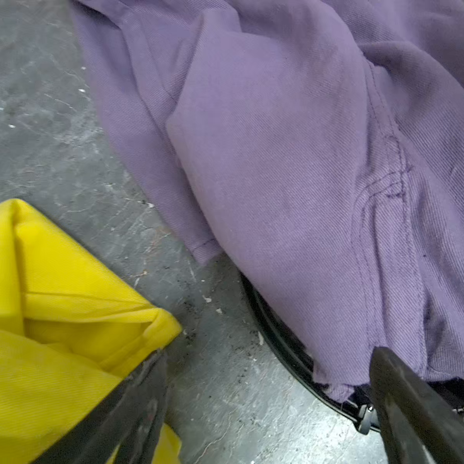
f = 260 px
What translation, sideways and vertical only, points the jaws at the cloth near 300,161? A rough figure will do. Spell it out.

One inch right; two inches up.

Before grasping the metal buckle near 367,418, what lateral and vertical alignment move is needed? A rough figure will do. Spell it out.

Two inches right; four inches down.

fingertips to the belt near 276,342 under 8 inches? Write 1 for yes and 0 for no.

1

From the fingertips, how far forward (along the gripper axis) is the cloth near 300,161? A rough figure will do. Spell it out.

Four inches.

